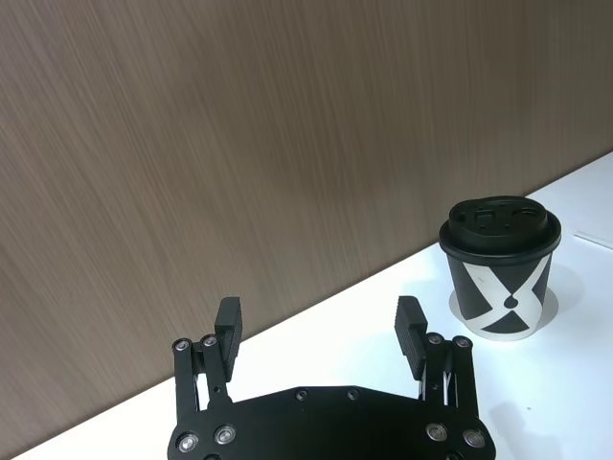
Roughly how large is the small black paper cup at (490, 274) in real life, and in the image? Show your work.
True size ≈ 12.2 cm
Endpoints: (475, 332), (510, 197)
Size in pixels = √((510 − 475)² + (332 − 197)²) = 139 px
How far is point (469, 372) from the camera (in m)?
0.145
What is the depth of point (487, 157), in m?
0.502
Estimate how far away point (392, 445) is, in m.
0.113
